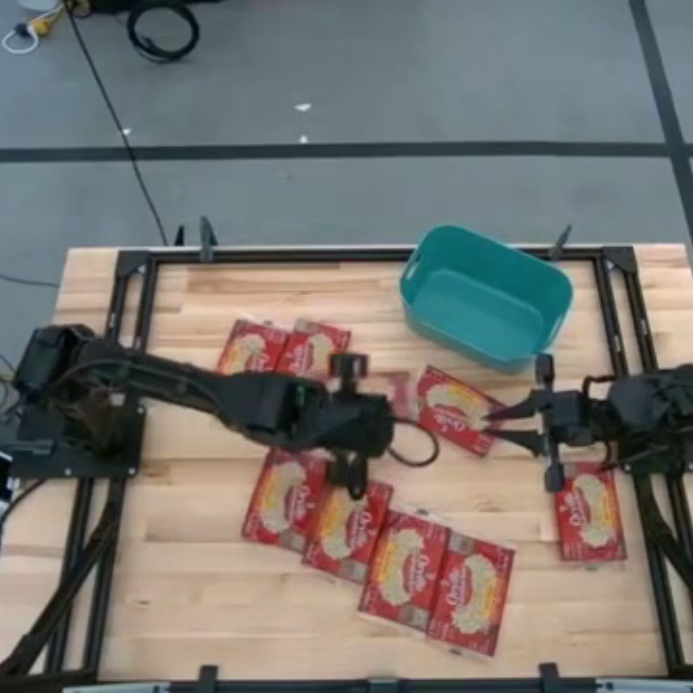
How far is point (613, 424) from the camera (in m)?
0.781
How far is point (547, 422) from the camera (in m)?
0.819
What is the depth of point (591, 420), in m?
0.785
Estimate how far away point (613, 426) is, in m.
0.781
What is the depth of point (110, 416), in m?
0.903
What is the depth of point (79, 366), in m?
0.634
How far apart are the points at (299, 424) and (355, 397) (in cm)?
14.5
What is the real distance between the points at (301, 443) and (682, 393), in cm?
48.5
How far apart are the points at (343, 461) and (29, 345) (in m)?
0.402
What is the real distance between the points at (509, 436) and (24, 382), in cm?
58.7
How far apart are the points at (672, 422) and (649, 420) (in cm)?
6.4
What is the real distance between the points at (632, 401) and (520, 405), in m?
0.151
